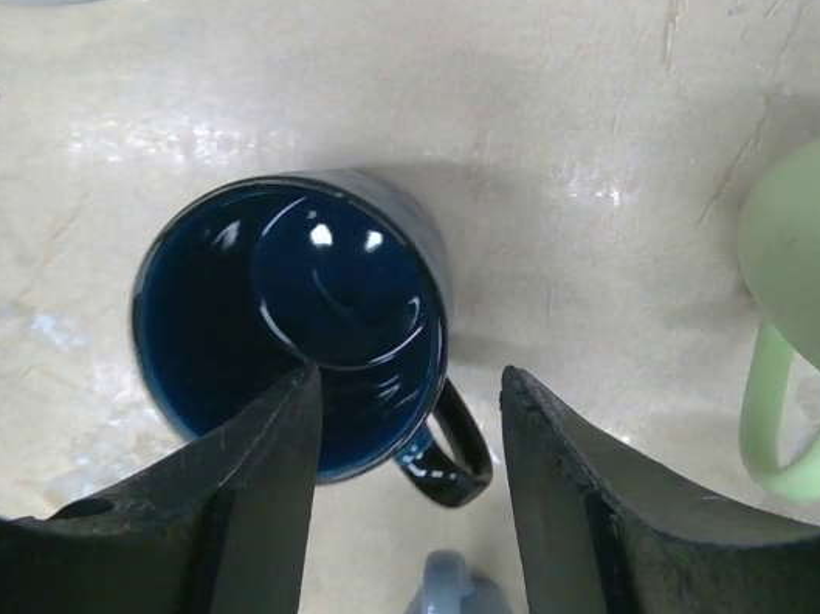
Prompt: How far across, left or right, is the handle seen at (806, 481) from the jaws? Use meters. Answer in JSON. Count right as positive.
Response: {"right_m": 0.106}

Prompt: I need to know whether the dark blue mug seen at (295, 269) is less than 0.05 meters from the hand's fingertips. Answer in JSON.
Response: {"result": false}

